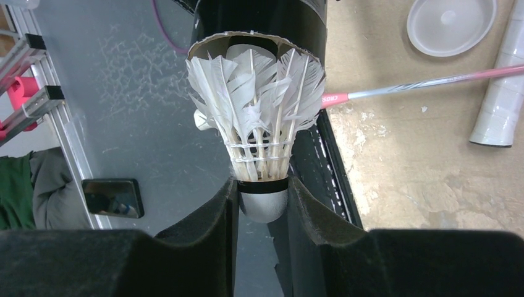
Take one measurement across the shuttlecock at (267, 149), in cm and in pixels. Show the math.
Actual span ≈ 8.0 cm
Endpoints: (251, 45), (278, 217)
Span in pixels = √((278 - 251)² + (217 - 45)²) = 174 px
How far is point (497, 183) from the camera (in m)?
0.255
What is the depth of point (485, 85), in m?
0.242
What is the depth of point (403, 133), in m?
0.284
